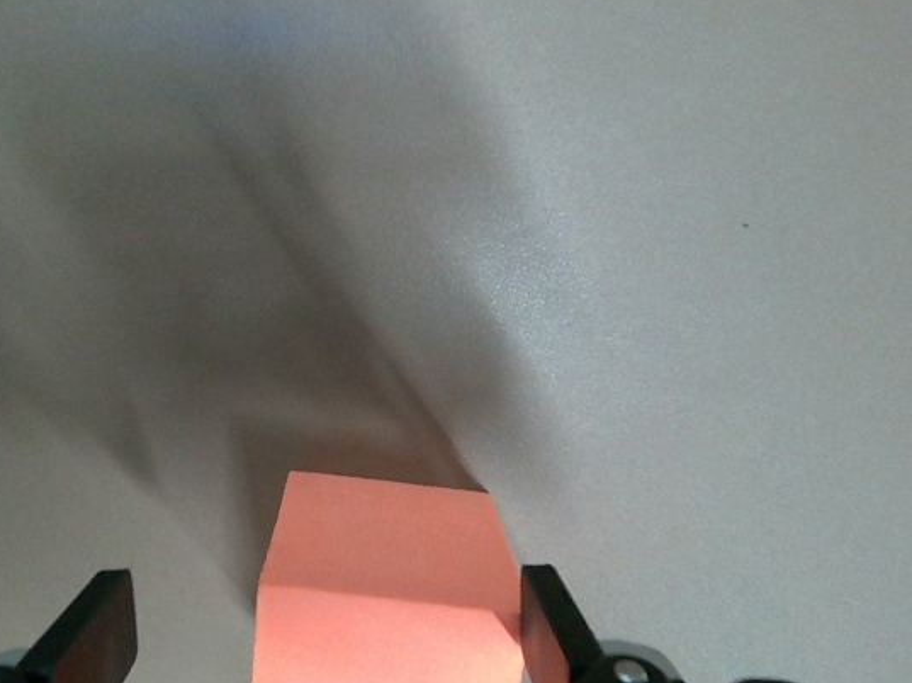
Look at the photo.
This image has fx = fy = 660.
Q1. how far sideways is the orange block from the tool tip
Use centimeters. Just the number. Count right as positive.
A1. 1.4

